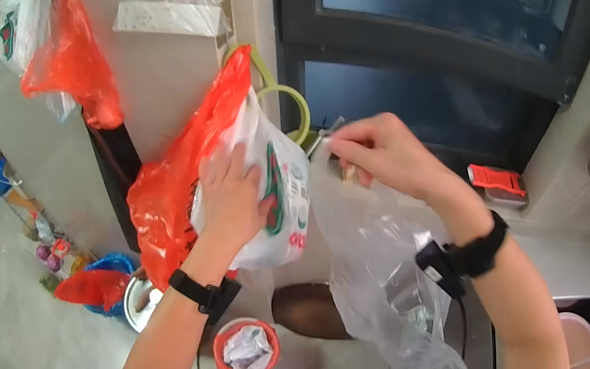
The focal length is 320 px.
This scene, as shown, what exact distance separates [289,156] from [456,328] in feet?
2.277

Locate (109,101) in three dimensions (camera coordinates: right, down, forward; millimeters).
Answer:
(-333, -151, 491)

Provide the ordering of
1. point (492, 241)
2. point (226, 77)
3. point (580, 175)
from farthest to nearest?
1. point (580, 175)
2. point (226, 77)
3. point (492, 241)

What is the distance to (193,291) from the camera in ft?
1.102

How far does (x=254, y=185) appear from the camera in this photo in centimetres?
41.9

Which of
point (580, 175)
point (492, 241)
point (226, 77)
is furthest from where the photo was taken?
point (580, 175)

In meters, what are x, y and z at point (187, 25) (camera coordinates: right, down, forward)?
(-0.139, -0.207, 0.360)

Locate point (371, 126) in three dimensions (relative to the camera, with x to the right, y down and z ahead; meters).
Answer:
(0.074, -0.057, 0.299)

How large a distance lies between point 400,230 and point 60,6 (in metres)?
0.620

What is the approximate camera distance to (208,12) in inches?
14.24

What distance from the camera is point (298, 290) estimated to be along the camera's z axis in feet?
4.102

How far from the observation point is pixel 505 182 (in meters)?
0.688

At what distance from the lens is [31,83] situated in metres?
0.390

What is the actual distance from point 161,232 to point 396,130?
45.1 cm

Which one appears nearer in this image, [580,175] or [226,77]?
[226,77]

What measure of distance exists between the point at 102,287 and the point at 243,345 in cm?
62.8

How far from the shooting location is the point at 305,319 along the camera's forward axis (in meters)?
1.299

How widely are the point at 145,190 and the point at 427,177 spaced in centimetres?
51.5

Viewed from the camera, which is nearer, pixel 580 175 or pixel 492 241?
pixel 492 241

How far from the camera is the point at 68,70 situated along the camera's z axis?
1.314 ft

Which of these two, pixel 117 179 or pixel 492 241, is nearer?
pixel 492 241

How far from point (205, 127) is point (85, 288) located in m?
1.109

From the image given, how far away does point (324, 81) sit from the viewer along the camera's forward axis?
0.947 meters
